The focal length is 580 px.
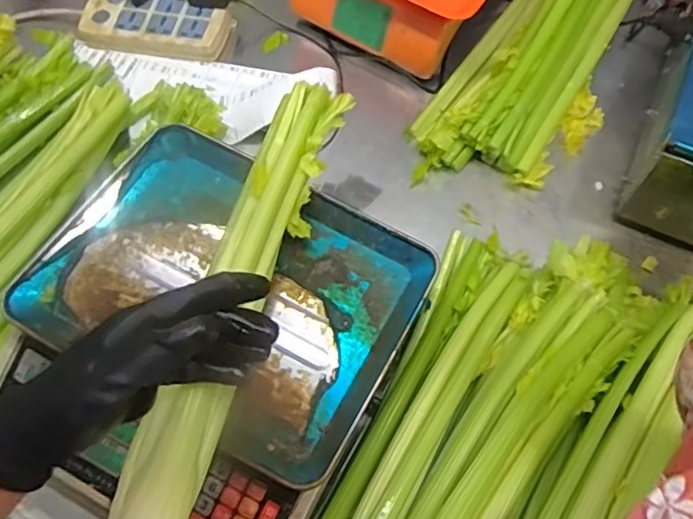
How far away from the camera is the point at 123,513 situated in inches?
17.35

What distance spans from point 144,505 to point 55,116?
1.649 ft

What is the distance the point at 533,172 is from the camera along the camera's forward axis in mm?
680

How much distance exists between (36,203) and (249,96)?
0.266 m

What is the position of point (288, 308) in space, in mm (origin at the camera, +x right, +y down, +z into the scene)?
(-50, 44, 556)

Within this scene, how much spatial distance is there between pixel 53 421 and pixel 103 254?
9.83 inches

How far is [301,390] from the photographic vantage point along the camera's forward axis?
52.2 cm

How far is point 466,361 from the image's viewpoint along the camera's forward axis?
553 mm

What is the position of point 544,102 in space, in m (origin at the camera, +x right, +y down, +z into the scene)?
(0.248, -0.196, 0.684)

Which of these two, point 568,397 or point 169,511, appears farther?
point 568,397

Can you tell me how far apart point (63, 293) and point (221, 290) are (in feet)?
0.735

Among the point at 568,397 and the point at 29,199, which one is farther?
the point at 29,199

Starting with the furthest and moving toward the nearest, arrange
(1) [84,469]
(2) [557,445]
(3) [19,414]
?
1. (1) [84,469]
2. (2) [557,445]
3. (3) [19,414]

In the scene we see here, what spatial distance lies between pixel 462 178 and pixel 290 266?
276 mm

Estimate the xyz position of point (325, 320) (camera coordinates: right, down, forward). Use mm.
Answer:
(-16, 55, 547)

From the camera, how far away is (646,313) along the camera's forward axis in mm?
578

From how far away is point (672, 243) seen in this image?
673 mm

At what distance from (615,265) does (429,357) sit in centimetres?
22.0

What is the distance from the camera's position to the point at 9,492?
1.209 feet

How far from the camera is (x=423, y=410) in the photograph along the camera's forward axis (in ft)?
1.732

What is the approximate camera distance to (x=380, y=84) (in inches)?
30.54

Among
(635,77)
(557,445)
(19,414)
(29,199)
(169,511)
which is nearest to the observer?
(19,414)

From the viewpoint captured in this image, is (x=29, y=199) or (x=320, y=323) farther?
(x=29, y=199)
